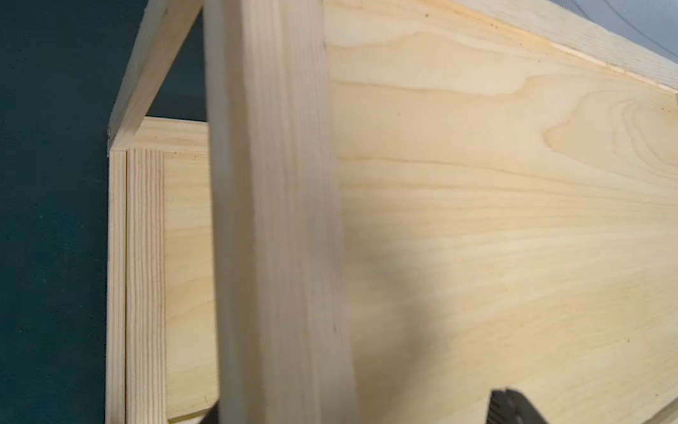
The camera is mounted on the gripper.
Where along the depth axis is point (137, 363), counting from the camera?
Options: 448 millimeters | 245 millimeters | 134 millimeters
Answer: 245 millimeters
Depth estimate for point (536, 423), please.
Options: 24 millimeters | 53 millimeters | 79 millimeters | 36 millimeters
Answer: 79 millimeters
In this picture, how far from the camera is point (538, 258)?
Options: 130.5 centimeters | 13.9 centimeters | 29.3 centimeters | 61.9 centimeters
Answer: 13.9 centimeters
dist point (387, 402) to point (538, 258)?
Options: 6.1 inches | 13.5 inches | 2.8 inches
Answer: 2.8 inches
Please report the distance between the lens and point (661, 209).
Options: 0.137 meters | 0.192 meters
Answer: 0.192 meters
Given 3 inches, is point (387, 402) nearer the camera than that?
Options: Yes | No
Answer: No
